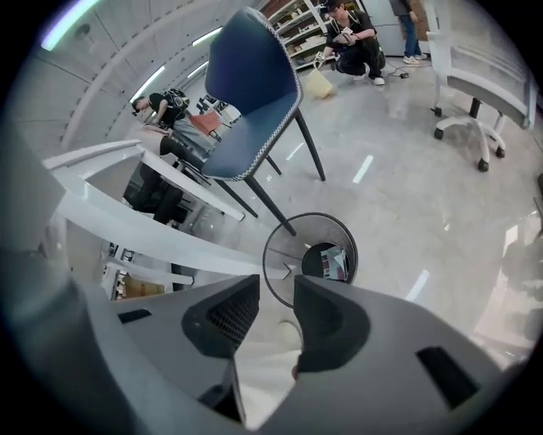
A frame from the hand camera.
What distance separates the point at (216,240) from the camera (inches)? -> 37.3
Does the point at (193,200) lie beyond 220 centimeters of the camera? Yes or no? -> no
